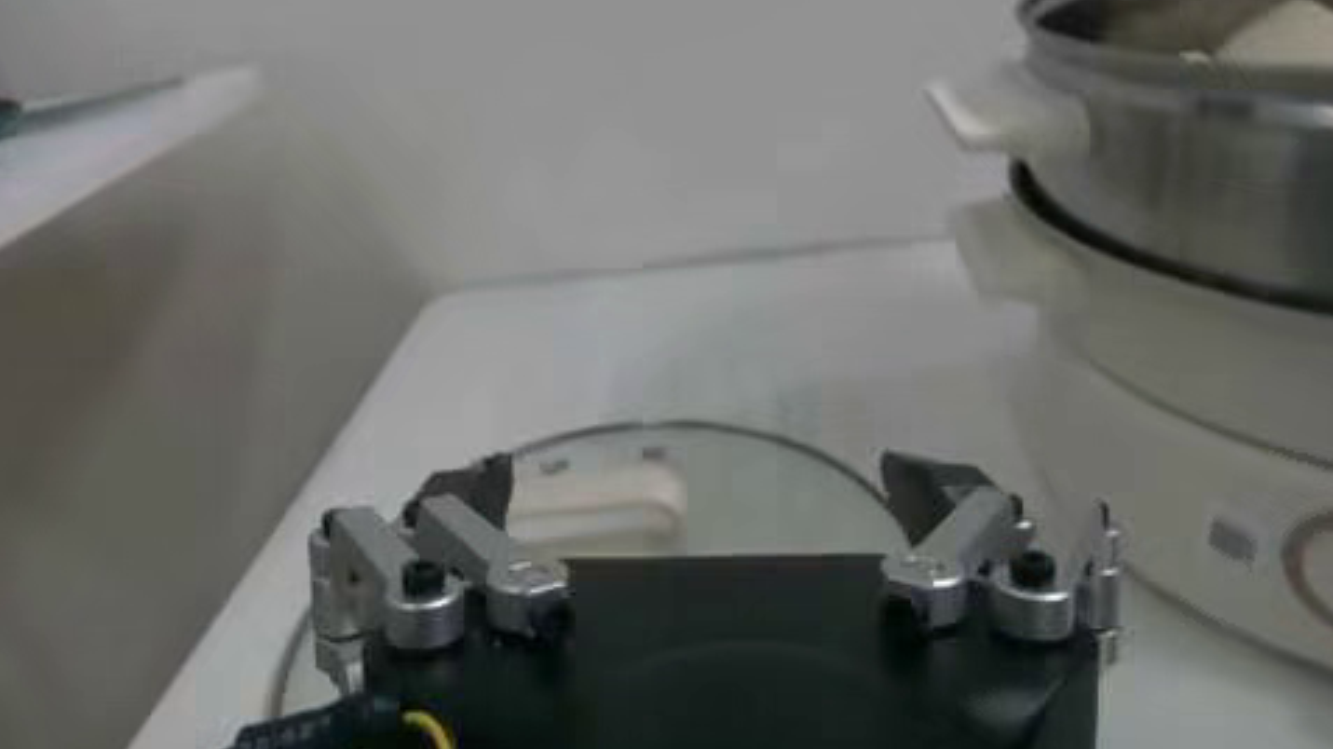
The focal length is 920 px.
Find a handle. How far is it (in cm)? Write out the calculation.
Location: (1013, 115)
Edge pixels: (940, 110), (1085, 110)
Size in the image = 1085 - 940 = 145 px
Actual size: about 5.3 cm
Distance = focal length * actual size / size in the image = 920 * 5.3 / 145 = 33.6 cm
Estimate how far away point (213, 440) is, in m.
0.83
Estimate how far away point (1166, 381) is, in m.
0.33
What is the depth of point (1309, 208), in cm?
26.3
